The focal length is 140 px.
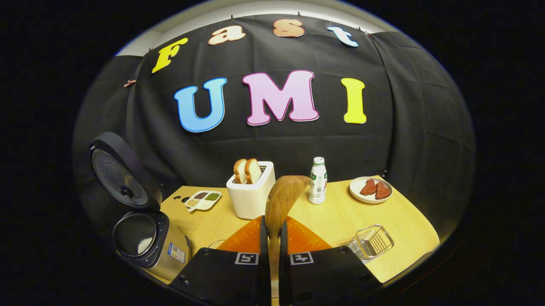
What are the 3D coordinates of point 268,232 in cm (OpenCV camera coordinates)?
(-0.4, 7.6, 10.2)

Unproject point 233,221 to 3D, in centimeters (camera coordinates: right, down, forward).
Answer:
(-14.3, 26.5, 42.5)

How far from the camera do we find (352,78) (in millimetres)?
572

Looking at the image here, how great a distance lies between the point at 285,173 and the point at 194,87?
0.742 m

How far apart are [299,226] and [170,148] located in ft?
2.686

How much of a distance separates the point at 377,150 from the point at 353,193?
477mm

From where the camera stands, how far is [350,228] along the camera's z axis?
1.061 feet

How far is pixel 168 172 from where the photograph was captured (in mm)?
678

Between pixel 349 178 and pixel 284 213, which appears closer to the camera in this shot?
pixel 284 213

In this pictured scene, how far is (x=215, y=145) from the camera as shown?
68.8 cm

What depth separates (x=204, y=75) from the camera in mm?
552

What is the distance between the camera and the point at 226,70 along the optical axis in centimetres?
56.0

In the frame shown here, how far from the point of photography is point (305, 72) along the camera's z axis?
0.573m

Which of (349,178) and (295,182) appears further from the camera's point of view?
(349,178)

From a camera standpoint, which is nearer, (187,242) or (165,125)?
(187,242)

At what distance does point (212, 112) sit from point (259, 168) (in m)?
0.424

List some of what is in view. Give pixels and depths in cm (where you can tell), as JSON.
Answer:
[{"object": "holder", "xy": [371, 243]}, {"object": "toaster", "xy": [251, 193], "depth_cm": 39.0}, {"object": "spoon", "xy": [280, 199], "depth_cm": 10.7}, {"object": "table", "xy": [336, 216], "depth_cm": 39.5}, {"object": "cooker", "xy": [140, 238]}]

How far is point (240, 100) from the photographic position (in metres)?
0.619
